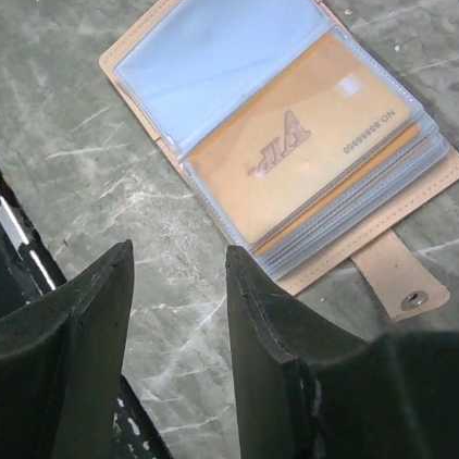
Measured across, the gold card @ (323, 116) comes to 53 mm.
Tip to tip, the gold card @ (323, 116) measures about 87 mm.
